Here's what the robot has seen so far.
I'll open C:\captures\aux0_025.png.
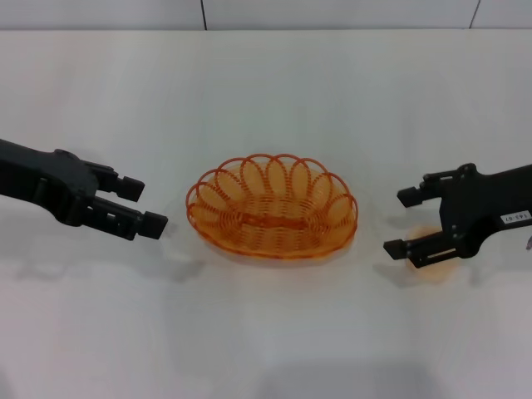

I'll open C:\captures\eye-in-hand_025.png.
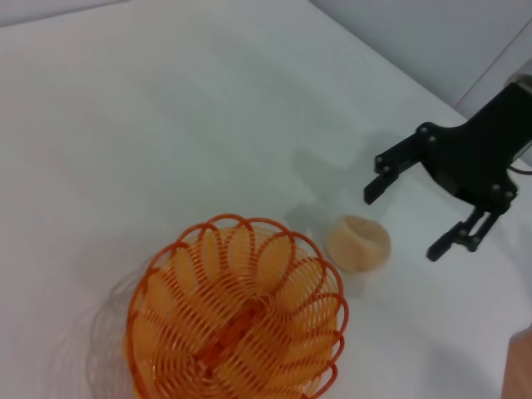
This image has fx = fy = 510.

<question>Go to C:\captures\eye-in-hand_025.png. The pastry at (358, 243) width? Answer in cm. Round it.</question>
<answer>approximately 6 centimeters</answer>
